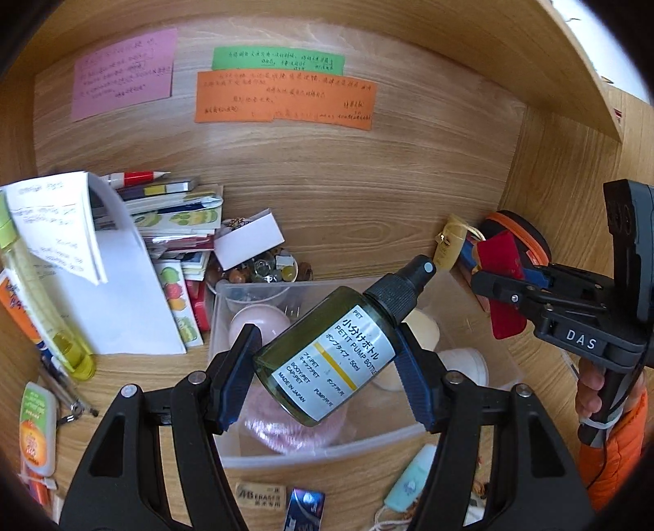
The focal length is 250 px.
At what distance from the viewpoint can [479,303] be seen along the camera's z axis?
35.9 centimetres

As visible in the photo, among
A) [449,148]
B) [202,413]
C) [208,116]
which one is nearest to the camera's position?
[202,413]

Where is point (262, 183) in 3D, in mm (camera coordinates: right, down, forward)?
(-78, -97, 287)

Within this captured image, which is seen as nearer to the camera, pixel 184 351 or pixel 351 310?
pixel 351 310

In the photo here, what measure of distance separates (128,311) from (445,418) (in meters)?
0.258

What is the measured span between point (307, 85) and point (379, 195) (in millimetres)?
181

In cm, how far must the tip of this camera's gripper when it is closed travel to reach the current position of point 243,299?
13.4

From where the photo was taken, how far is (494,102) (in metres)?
0.285

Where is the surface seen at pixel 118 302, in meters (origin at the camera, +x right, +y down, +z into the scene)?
(-0.196, 0.037, 0.174)

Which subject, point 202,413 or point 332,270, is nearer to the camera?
point 202,413

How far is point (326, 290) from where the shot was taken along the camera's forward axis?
250mm

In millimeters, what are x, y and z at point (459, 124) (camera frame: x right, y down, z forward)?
(203, -213, 303)

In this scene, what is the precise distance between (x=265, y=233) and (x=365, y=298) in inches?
6.68

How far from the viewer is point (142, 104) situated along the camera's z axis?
17.8 centimetres

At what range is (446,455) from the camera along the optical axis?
44 mm

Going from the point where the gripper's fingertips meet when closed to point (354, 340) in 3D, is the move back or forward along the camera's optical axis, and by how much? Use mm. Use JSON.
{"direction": "back", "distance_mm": 40}

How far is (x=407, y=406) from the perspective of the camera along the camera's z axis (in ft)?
0.708

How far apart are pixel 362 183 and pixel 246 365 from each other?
0.947 feet

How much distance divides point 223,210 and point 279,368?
0.255 metres

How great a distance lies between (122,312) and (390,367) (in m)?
0.264

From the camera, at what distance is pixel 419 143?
0.310 meters

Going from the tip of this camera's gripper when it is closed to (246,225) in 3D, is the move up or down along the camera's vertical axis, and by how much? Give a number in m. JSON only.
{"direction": "up", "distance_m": 0.073}

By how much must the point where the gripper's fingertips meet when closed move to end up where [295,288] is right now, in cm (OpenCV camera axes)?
(-3.1, -1.0, 11.2)

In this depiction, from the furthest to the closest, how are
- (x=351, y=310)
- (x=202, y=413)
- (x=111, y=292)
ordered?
(x=111, y=292)
(x=351, y=310)
(x=202, y=413)

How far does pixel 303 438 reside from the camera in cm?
12.7

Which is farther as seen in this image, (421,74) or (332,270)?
(332,270)

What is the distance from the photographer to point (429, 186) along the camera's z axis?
1.172 feet
